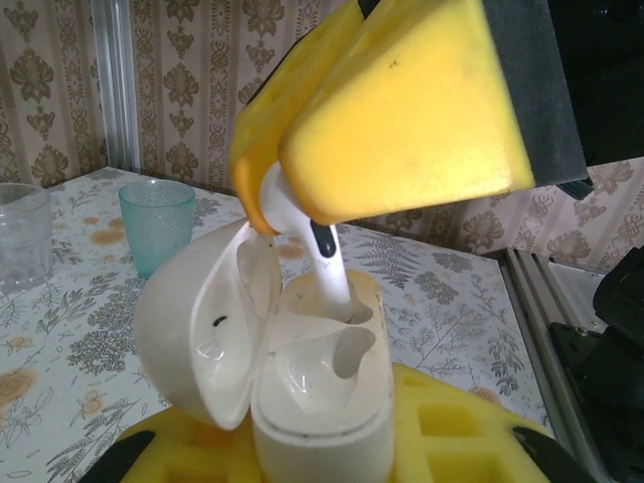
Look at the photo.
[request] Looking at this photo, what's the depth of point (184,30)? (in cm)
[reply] Somewhere near 64.0 centimeters.
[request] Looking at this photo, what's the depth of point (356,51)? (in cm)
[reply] Somewhere near 6.6 centimeters.
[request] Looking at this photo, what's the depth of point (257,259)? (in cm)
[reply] Somewhere near 7.7 centimeters.
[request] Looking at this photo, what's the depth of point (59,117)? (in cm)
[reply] Somewhere near 61.5 centimeters.
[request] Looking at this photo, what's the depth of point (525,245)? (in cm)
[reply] Somewhere near 66.1 centimeters.
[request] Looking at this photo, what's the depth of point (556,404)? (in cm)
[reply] Somewhere near 37.1 centimeters.
